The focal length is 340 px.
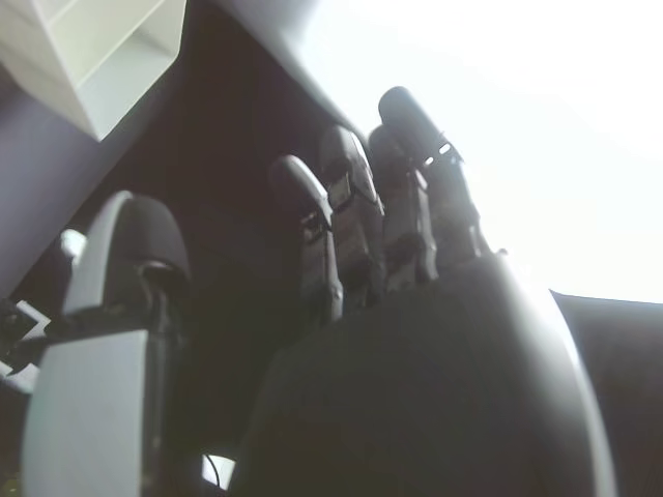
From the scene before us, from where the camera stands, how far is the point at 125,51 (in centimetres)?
35.8

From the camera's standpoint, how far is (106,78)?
1.131ft

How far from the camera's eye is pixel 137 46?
14.33 inches

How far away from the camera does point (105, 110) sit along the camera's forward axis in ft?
1.12

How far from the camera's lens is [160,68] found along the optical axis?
0.38 meters
